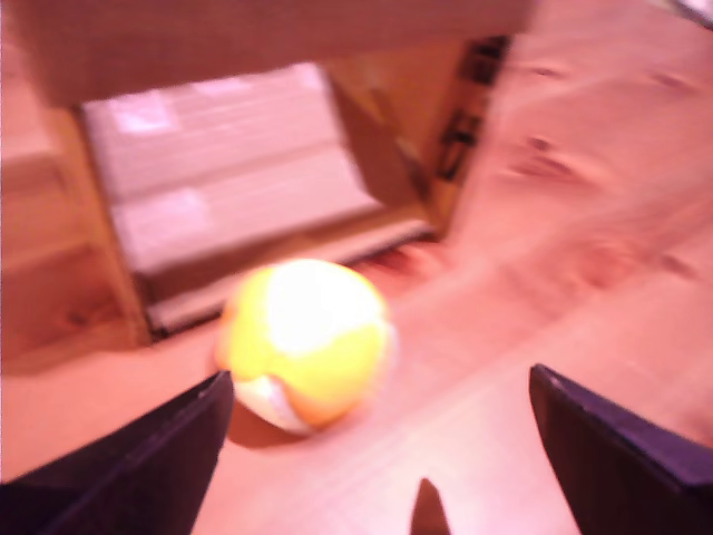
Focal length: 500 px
- Depth-wise, the footbag at (304, 341) or pixel (48, 180): which comes first? Use a full sentence.
- In this photo, of the footbag at (304, 341) and pixel (48, 180), the one closer to the camera is the footbag at (304, 341).
- Estimate the real-world distance between pixel (74, 108) and the footbag at (304, 341). Roughly is fine. Use a full sentence.
- The distance of pixel (74, 108) from the footbag at (304, 341) is about 9 centimeters.
- Tell me how far into the scene pixel (11, 113) sits, measured from the camera. Roughly is fine. Tell me briefly.
- The depth of pixel (11, 113) is 28 centimeters.
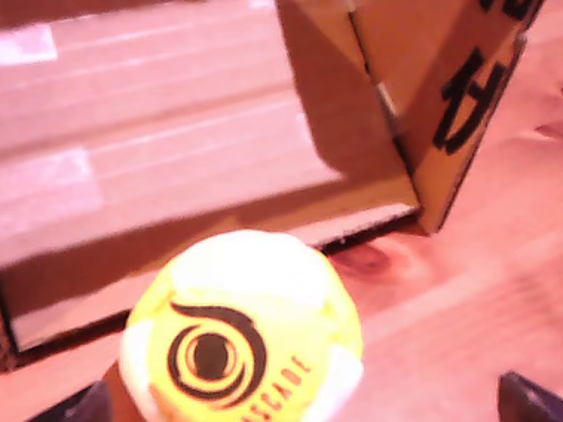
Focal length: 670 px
- Depth-wise, the footbag at (238, 343) or pixel (504, 223): which comes first? Use a full sentence.
- In this photo, of the footbag at (238, 343) and pixel (504, 223), the one closer to the camera is the footbag at (238, 343).
- Estimate the real-world distance between pixel (343, 128) and the footbag at (238, 343). Roughly is fine. Use a full sentence.
- The distance of pixel (343, 128) from the footbag at (238, 343) is about 11 centimeters.
- Tell me how far into the scene pixel (152, 176) sits, measured from the camera. Roughly is fine. Tell me briefly.
- The depth of pixel (152, 176) is 20 centimeters.
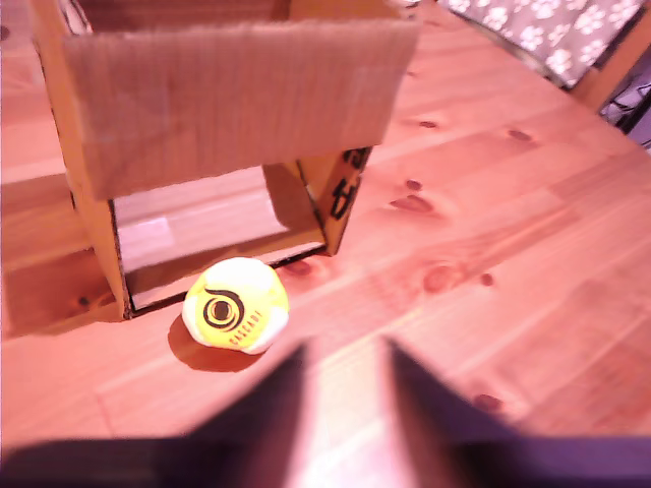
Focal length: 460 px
- Depth-wise, the footbag at (235, 305) or the tower at (233, 101): which comes first? Use a full sentence.
- In this photo, of the footbag at (235, 305) and the tower at (233, 101), the one closer to the camera is the tower.
- Estimate the real-world distance between the tower at (233, 101) and the footbag at (235, 305). Roughly is fine. Use a full sentence.
- The distance of the tower at (233, 101) from the footbag at (235, 305) is about 11 centimeters.
- Tell me how far into the scene pixel (603, 105) sits, measured from the camera. Roughly is fine. Tell me briefly.
- The depth of pixel (603, 105) is 62 centimeters.
